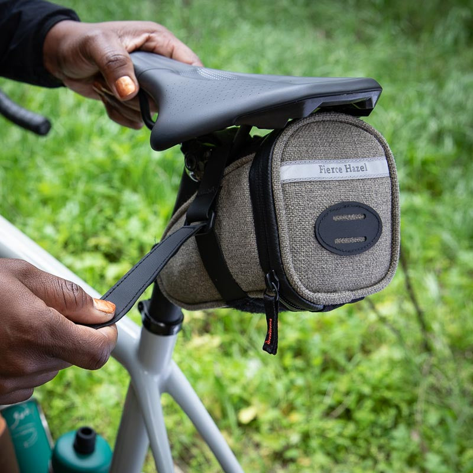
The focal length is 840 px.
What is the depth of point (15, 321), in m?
0.463
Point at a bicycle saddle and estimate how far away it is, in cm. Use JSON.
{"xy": [239, 97], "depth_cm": 52.6}
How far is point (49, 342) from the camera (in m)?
0.470
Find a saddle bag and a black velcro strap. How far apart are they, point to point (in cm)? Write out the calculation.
Saddle bag: pixel (290, 222), depth ≈ 52.2 cm
Black velcro strap: pixel (209, 236), depth ≈ 56.7 cm
Gap in the image plane ≈ 5.3 cm
Depth gap = 56.7 - 52.2 = 4.5 cm
Straight-line distance = sqrt(gap in the image plane^2 + depth gap^2) = sqrt(5.3^2 + 4.5^2) = 7.0 cm
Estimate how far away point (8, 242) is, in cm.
66.8
